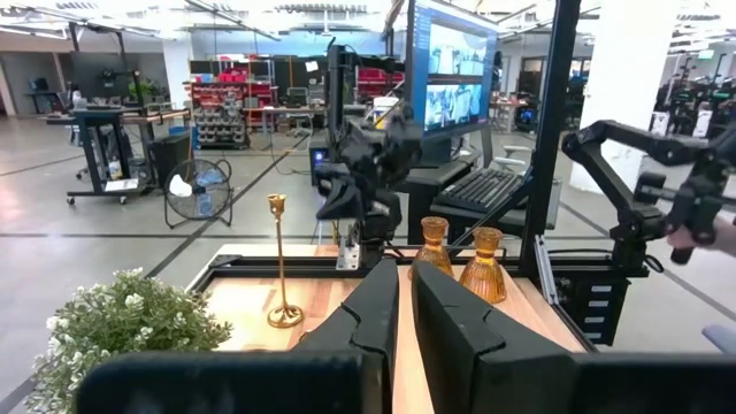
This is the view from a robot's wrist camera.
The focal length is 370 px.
Calculate the distance from point (x=445, y=145) to point (x=181, y=156).
a: 4.78 m
b: 7.61 m
c: 3.00 m
c: 3.00 m
Would you say point (x=234, y=27) lies more than 8.5 m from where the camera is?
a: No
b: Yes
a: No
depth of point (x=181, y=156)
a: 4.92 m
b: 3.36 m
b: 3.36 m
Find the distance between point (x=20, y=224) and the camera.
a: 2.64 m
b: 6.96 m
c: 4.29 m
a: 2.64 m
0.8 m — is point (x=445, y=145) closer than that to the camera?
a: Yes
b: No
b: No
Say the depth of point (x=297, y=93).
a: 8.95 m
b: 1.99 m
c: 4.22 m
c: 4.22 m
